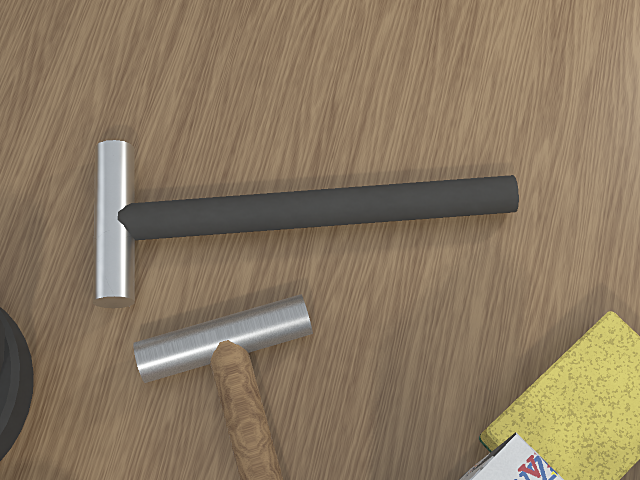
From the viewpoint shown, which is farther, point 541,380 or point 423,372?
point 423,372

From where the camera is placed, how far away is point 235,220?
599 millimetres

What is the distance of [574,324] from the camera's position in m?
0.594

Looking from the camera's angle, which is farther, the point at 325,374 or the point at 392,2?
the point at 392,2

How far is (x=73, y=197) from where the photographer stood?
2.072 ft

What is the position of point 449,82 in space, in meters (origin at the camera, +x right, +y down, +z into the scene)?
(0.093, -0.113, 0.657)

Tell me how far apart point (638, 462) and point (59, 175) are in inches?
16.76

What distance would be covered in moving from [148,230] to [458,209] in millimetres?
204

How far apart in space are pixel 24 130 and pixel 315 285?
238 mm

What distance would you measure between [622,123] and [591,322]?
149 millimetres

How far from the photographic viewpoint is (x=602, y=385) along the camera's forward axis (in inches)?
21.48

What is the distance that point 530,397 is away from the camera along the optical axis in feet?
1.784

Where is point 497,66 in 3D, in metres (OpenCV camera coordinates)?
(0.128, -0.125, 0.661)

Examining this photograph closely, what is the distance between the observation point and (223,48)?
26.39 inches

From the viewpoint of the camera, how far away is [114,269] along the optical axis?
58.5 centimetres

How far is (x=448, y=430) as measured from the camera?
57.2 centimetres

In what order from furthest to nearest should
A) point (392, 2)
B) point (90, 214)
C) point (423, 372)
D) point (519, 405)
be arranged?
point (392, 2) → point (90, 214) → point (423, 372) → point (519, 405)
